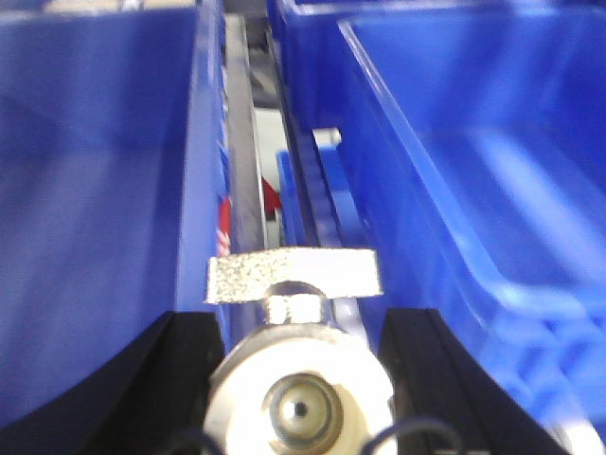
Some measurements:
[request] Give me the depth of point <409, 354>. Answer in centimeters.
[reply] 9.1 centimeters from the camera.
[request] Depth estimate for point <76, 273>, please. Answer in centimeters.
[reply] Around 45.7 centimeters.
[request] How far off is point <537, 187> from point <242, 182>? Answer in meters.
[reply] Looks like 0.352 meters.
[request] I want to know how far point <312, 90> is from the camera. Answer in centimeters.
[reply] The camera is 61.7 centimeters from point <312, 90>.
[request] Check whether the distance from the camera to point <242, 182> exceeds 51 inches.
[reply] no
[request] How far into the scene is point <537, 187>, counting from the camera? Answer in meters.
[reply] The camera is 0.567 meters from point <537, 187>.
